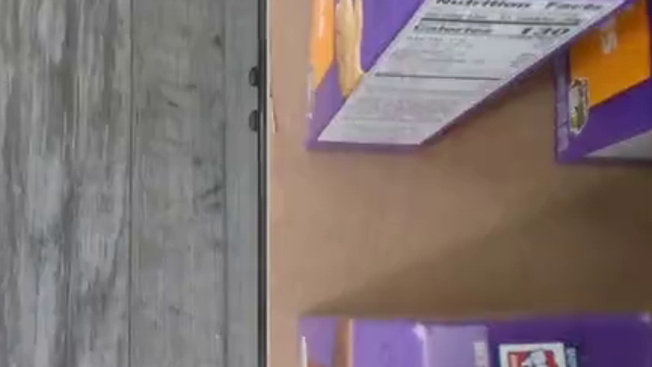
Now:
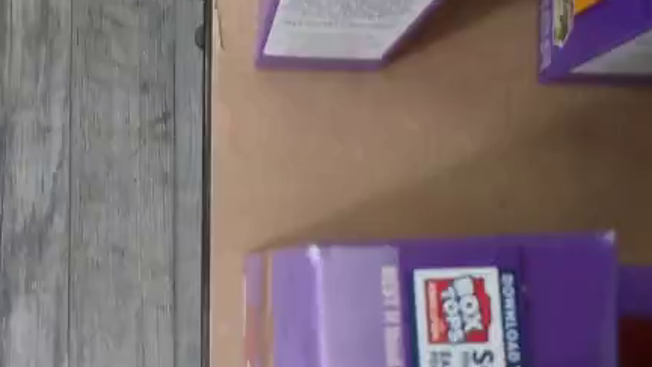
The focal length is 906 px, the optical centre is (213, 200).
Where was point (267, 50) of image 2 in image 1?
[322, 137]
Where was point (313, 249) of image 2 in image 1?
[418, 327]
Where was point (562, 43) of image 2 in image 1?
[578, 130]
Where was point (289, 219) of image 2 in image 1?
[337, 284]
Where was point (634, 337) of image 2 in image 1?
out of view
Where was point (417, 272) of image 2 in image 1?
[502, 346]
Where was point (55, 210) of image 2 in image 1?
[116, 273]
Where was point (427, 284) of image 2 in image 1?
[510, 356]
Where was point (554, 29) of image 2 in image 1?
[571, 117]
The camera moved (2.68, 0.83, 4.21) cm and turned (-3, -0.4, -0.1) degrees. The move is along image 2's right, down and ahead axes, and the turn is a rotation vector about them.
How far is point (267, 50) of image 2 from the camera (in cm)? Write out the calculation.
In image 1: (322, 137)
Lens distortion: small
With the camera's turn undone = (322, 137) rotated by (3, 0.4, 0.1) degrees = (329, 89)
Parallax in x = 329 - 267 = 62 px
Pixels from centre = 329 - 213 = 116 px
Depth = (focal length × move right - pixels from centre × move ahead) / parallax = (906 × 2.68 - 116 × 4.21) / 62 = (2428.08 - 488.36) / 62 = 1939.72 / 62 = 31.3 cm
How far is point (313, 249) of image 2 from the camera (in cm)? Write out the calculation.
In image 1: (418, 327)
Lens distortion: small
With the camera's turn undone = (418, 327) rotated by (3, 0.4, 0.1) degrees = (423, 279)
Parallax in x = 423 - 313 = 110 px
Pixels from centre = 423 - 213 = 210 px
Depth = (focal length × move right - pixels from centre × move ahead) / parallax = (906 × 2.68 - 210 × 4.21) / 110 = (2428.08 - 884.1) / 110 = 1543.98 / 110 = 14.0 cm
